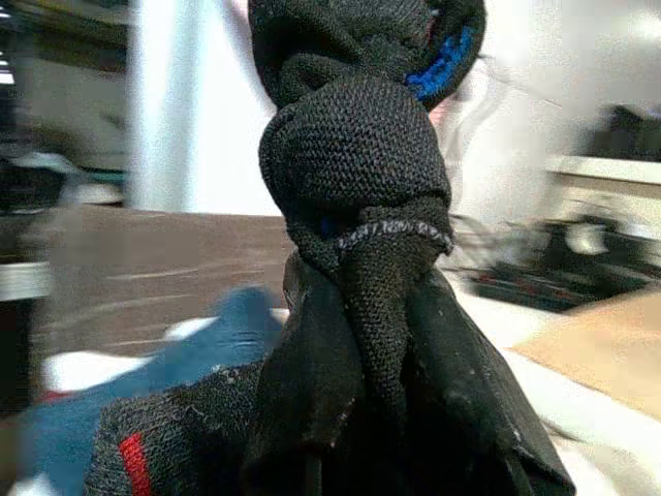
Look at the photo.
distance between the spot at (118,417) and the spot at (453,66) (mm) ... 108
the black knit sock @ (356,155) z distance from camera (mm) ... 70
